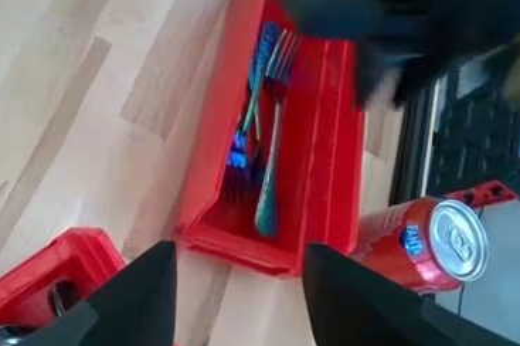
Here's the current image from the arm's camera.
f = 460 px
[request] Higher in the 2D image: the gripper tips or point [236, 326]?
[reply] The gripper tips.
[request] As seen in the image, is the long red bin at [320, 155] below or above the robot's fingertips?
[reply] Above.
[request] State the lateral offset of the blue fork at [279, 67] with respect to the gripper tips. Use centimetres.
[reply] 6.4 cm to the right.
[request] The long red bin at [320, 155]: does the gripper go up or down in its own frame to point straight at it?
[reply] Down.
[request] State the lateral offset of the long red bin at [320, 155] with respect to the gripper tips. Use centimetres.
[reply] 8.3 cm to the right.
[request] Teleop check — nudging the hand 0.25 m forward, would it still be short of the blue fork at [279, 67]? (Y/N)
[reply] Y.
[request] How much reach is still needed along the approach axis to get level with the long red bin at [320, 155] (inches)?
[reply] 9.8 in.
